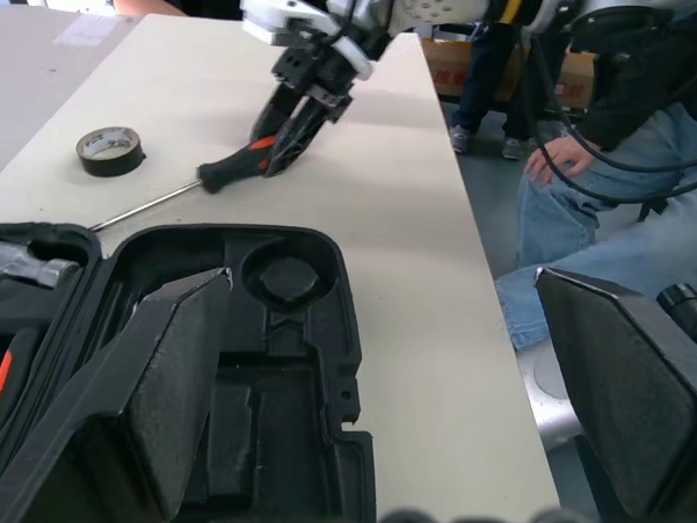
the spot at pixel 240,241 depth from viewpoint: 29.2cm.
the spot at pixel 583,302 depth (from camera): 8.2cm.
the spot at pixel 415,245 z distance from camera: 33.8cm.
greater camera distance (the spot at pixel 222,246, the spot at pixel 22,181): The spot at pixel 22,181.
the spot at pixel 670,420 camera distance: 6.3cm.
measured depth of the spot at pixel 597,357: 7.9cm.
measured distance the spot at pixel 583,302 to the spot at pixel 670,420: 2.5cm.
